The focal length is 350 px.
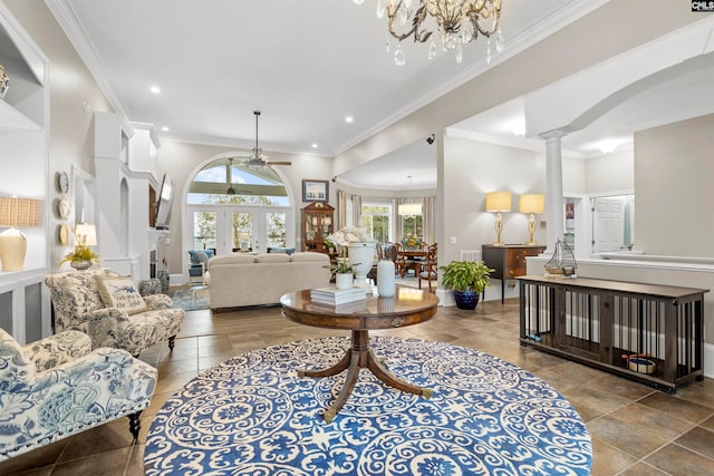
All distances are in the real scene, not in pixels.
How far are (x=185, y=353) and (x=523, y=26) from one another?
15.9ft

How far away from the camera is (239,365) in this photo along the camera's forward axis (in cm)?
300

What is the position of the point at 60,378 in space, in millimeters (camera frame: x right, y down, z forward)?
(-1374, 652, 1617)

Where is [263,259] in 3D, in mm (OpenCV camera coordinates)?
(-1425, 324, 5332)

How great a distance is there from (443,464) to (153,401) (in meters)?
1.96

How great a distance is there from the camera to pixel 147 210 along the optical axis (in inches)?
219

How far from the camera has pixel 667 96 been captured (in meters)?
4.47

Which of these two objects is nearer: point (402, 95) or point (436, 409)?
point (436, 409)

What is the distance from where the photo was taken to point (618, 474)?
1.64m

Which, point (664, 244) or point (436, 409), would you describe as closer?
point (436, 409)

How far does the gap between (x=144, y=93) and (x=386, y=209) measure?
327 inches

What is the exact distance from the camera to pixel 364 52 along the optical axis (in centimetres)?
427

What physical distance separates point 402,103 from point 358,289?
4357mm

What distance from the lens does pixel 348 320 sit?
6.83 ft

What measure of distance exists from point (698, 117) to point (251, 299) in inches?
274

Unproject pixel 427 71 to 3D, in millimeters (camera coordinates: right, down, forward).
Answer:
(965, -2265, 4750)

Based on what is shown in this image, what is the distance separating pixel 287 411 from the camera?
7.20 feet

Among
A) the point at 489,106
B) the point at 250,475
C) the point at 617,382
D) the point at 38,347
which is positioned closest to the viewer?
the point at 250,475

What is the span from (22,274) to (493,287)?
19.6 feet

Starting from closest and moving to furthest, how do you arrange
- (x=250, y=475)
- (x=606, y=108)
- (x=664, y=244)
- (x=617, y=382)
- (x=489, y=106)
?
(x=250, y=475), (x=617, y=382), (x=606, y=108), (x=489, y=106), (x=664, y=244)

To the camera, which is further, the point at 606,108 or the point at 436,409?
the point at 606,108

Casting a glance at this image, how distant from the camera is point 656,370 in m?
2.75

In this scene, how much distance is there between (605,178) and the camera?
22.7 feet
